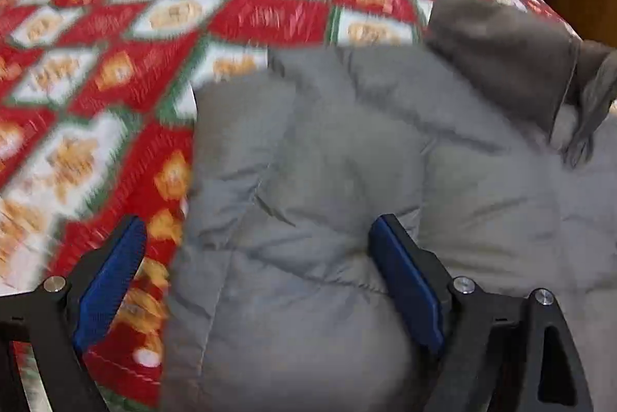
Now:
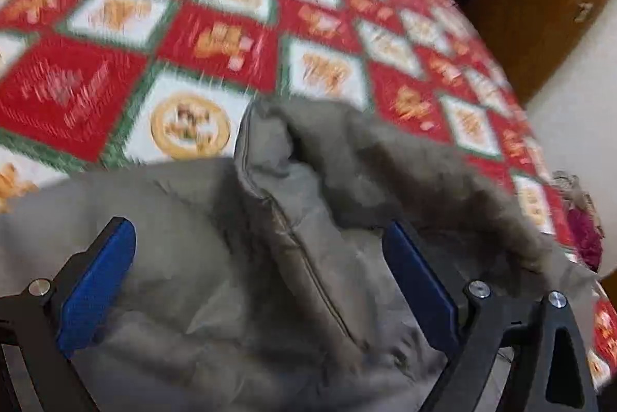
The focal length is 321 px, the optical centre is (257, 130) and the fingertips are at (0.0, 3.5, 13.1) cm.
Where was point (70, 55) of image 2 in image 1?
[268, 1]
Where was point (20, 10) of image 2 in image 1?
out of view
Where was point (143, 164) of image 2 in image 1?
[359, 47]
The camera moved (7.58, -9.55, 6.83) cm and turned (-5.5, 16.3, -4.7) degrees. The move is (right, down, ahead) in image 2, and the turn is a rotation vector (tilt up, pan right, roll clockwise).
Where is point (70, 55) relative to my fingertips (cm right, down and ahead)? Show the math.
In image 1: (268, 1)
Lens distortion: too large to triangulate
Depth by eye: about 19.6 cm
Right of the camera: about -13.3 cm
Down from the camera: about -5.4 cm
Offset = (right, down, depth) - fingertips = (-13.3, -5.4, 19.6) - (0.0, 3.5, 13.1) = (-13.3, -8.9, 6.5) cm
Would the fingertips close on that exact spot? no
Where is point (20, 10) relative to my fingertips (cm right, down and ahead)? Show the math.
In image 1: out of view, so can't triangulate
Depth by eye: about 21.3 cm
Right of the camera: about -21.1 cm
Down from the camera: about -10.8 cm
Offset = (right, down, depth) - fingertips = (-21.1, -10.8, 21.3) - (0.0, 3.5, 13.1) = (-21.1, -14.3, 8.2) cm
Would the fingertips close on that exact spot? no
